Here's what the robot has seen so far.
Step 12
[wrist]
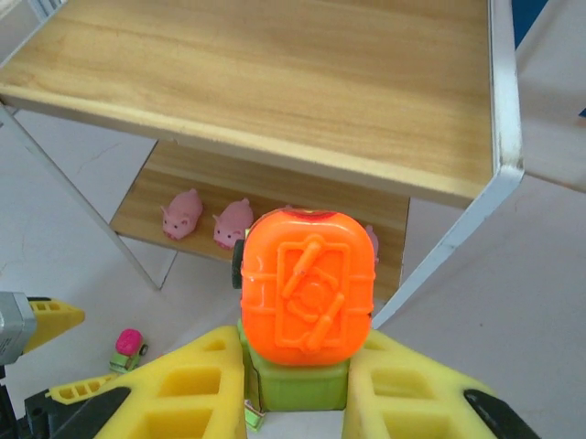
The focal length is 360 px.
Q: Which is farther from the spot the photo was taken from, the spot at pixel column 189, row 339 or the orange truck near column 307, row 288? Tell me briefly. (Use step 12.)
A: Farther: the spot at pixel column 189, row 339
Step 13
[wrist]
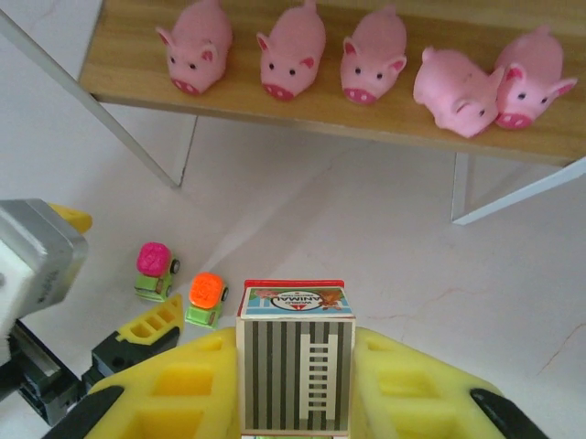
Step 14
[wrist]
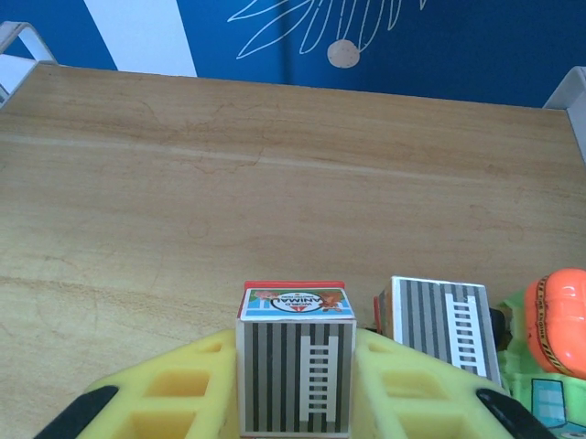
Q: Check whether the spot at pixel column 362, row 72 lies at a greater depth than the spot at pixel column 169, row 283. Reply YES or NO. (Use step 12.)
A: NO
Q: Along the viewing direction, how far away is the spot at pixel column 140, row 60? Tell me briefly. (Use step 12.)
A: Depth: 220 mm.
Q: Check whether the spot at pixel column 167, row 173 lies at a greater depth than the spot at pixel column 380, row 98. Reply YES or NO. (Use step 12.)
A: YES
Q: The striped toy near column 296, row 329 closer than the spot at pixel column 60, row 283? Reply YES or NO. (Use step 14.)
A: YES
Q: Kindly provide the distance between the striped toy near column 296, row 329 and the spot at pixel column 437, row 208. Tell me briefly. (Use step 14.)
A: Roughly 103 mm in a straight line.
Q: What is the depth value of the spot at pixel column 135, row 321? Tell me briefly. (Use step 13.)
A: Around 217 mm.
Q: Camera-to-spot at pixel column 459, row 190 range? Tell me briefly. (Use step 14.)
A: Roughly 158 mm from the viewpoint.
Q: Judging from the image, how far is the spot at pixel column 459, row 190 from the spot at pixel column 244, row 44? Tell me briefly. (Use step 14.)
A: roughly 344 mm
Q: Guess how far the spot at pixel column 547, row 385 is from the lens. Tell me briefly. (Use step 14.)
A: I'd estimate 94 mm.
